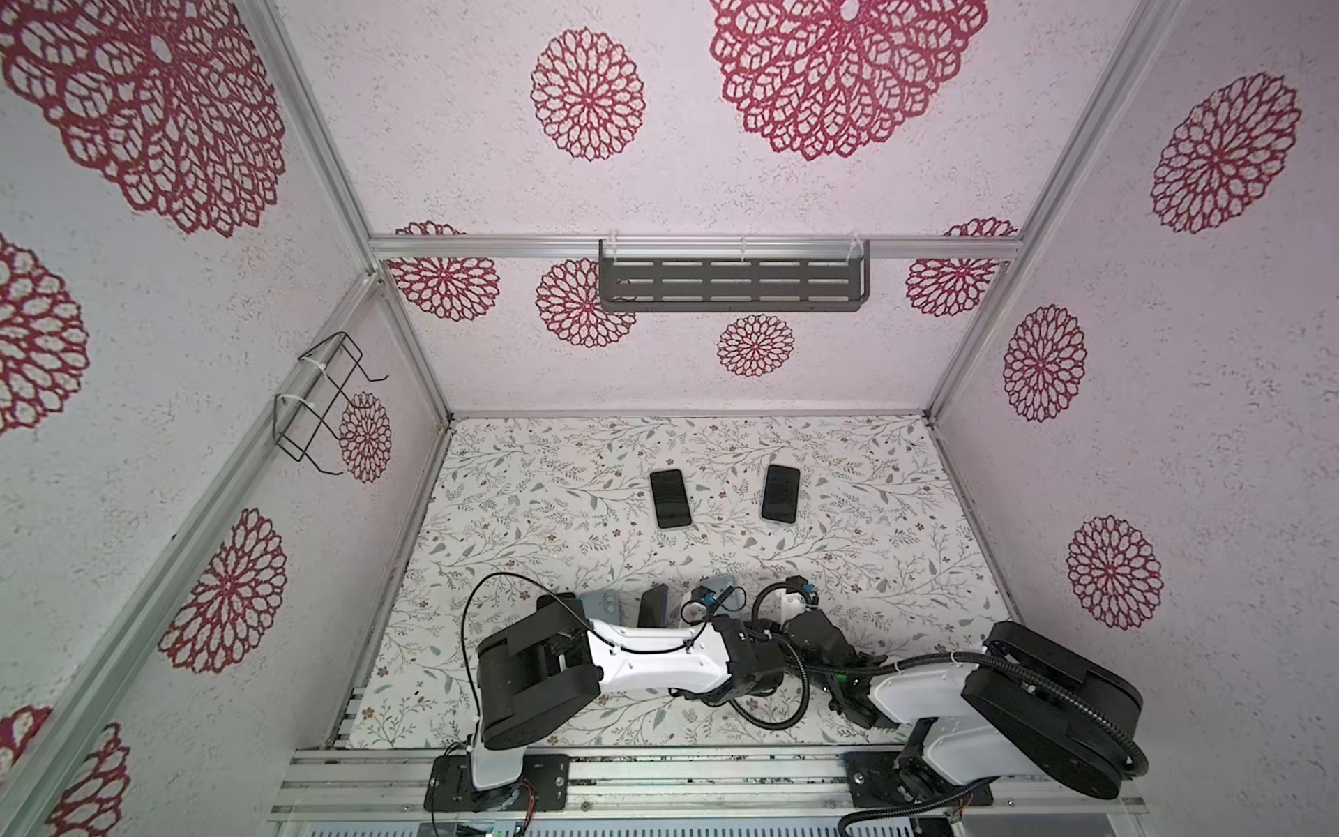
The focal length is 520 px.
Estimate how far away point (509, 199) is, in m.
0.887
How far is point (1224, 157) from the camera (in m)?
0.630
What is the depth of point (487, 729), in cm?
45.7
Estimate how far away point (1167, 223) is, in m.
0.701
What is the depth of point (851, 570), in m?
0.984
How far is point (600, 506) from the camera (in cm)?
107.0
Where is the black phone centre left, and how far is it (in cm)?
(671, 503), 106.9 cm
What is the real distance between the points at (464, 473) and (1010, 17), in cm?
118.5
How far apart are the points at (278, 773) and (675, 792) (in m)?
0.579
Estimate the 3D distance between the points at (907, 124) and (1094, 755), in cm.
85.8
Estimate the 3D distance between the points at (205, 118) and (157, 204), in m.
0.146
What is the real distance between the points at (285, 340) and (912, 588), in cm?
111.0
